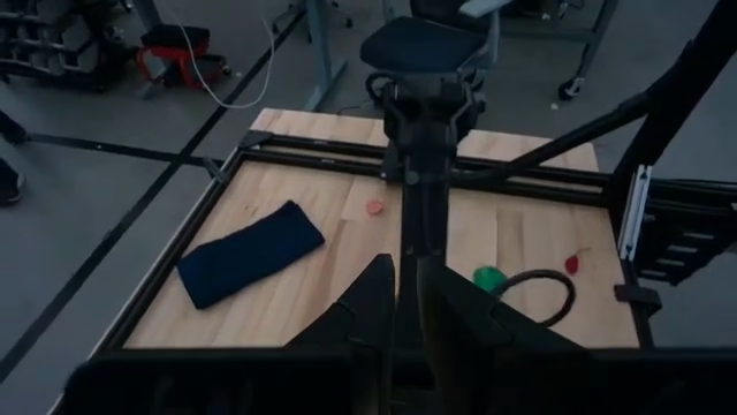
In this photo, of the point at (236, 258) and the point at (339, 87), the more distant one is the point at (339, 87).
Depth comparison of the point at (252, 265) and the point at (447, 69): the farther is the point at (447, 69).
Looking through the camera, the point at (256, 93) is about 2.60 meters away.
